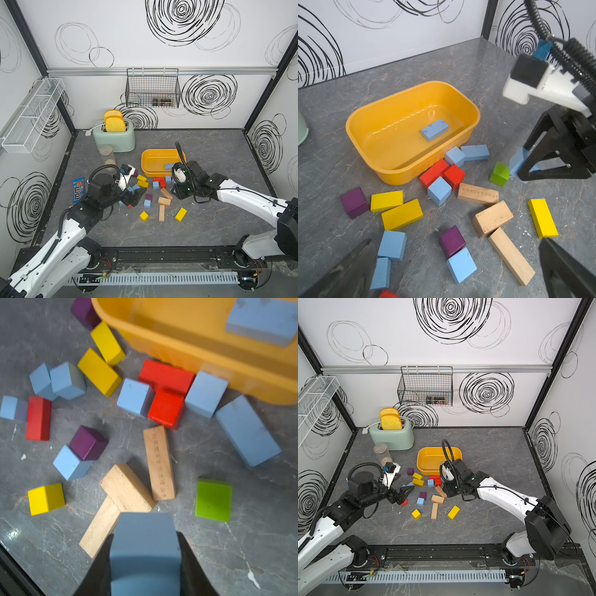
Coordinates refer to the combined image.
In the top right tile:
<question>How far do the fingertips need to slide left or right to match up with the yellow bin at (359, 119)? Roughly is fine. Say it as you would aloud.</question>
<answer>Left by nineteen centimetres.</answer>
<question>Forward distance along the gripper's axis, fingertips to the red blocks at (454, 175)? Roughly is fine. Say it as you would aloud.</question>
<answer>Twenty centimetres.</answer>
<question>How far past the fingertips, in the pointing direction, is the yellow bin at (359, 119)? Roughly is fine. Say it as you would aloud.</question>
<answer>Twenty-six centimetres.</answer>
